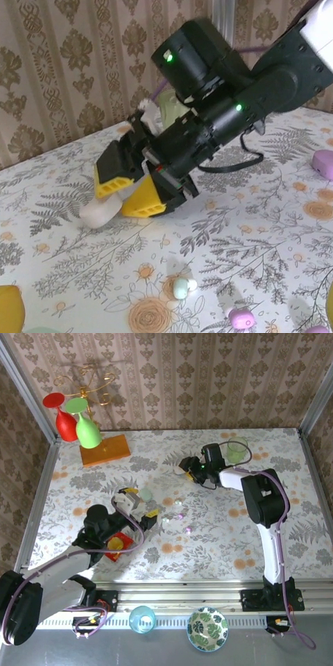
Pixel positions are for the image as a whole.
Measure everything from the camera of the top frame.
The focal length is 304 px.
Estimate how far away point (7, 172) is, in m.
0.517
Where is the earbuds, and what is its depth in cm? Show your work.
Pixel: (241, 319)
Endpoints: (230, 323), (251, 313)
Size in pixels = sqrt((251 - 230)^2 + (323 - 313)^2) = 23 px
Actual size: about 2.0 cm
Depth = focal length * actual size / size in pixels = 304 * 2.0 / 23 = 26.4 cm
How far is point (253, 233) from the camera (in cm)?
36.8
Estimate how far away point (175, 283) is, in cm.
29.8
